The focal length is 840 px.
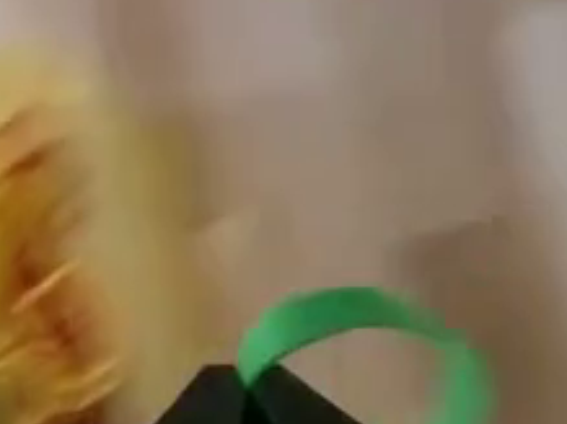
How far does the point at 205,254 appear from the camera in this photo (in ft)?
0.841

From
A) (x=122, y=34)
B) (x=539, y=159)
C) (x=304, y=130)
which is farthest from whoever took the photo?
(x=122, y=34)

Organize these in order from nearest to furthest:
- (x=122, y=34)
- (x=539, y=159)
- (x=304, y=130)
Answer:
(x=539, y=159)
(x=304, y=130)
(x=122, y=34)

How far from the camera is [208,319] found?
25.3cm

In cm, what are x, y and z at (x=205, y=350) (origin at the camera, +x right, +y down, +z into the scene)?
(-2.4, 4.2, 25.1)

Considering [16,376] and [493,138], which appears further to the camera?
[16,376]

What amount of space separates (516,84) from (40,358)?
6.28 inches

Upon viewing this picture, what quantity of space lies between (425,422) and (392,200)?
0.203ft

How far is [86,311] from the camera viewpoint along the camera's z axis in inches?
10.15

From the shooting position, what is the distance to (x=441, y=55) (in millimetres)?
238

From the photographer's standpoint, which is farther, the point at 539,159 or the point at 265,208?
the point at 265,208

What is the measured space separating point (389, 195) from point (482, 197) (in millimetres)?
25

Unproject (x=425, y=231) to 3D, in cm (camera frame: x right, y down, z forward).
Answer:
(3.8, 0.6, 23.6)

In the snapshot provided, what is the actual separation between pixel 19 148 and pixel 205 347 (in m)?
0.091

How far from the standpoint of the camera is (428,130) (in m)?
0.237

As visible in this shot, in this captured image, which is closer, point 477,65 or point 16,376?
point 477,65

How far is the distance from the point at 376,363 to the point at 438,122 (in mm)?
68

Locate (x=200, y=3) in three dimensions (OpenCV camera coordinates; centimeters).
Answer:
(-2.6, -6.4, 26.3)

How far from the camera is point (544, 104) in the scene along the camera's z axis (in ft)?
0.749

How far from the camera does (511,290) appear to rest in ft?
0.748

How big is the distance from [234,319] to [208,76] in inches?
2.96

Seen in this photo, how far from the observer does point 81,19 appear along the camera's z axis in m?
0.277

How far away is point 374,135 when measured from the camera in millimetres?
243
